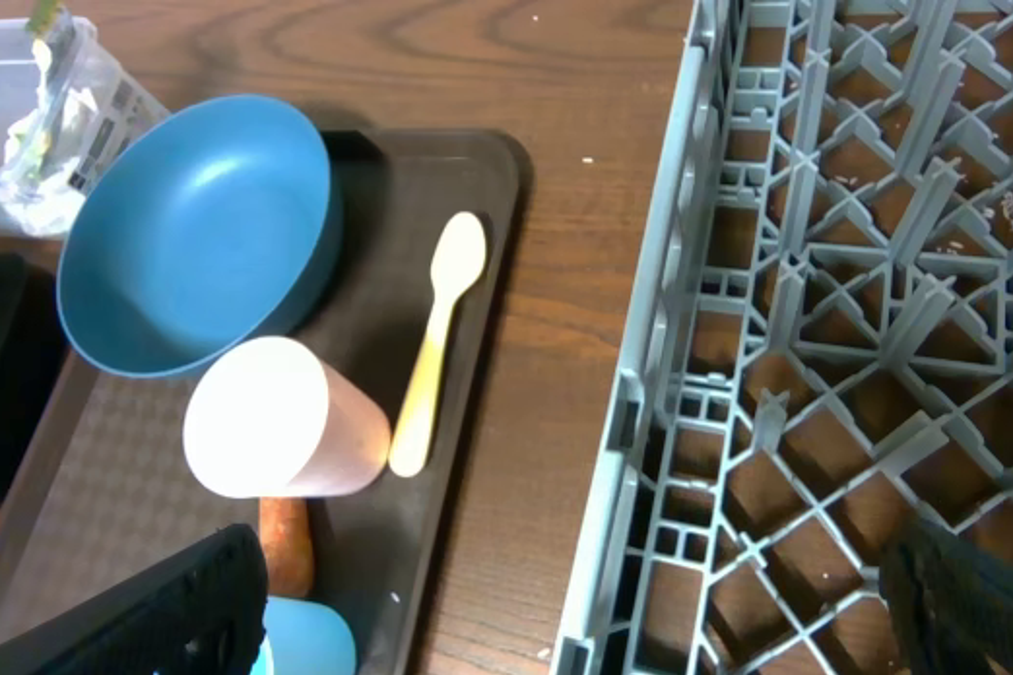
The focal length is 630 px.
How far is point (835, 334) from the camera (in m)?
0.315
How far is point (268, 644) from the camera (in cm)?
27.4
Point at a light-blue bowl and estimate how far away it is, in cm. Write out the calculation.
Location: (200, 255)
Opposite edges: (58, 301), (330, 178)
Span in the image = √((330 − 58)² + (301 − 178)²) = 299 px
Physical span ≈ 19.3 cm
Distance from the camera = focal length × physical span / span in the image = 630 × 19.3 / 299 = 40.7 cm
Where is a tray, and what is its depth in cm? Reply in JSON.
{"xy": [127, 511], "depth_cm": 39.0}
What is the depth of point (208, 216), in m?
0.457
